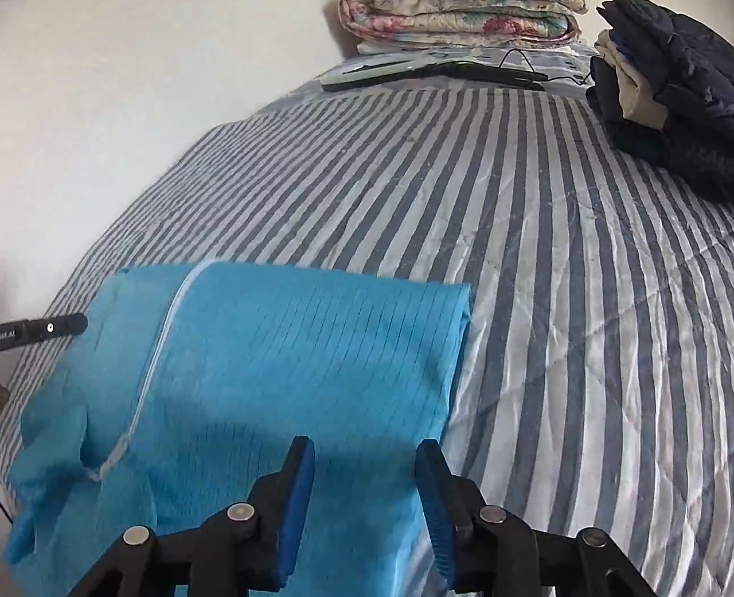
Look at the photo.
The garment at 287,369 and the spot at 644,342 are 0.209 m apart.
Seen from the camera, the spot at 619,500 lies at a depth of 0.117 m.
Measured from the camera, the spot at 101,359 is 0.197 m away.
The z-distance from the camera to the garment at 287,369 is 0.166 m.
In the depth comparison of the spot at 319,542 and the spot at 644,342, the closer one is the spot at 319,542.
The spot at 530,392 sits 0.166 m from the camera.
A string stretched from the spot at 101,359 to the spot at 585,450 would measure 0.308 m.
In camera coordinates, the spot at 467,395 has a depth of 0.175 m.
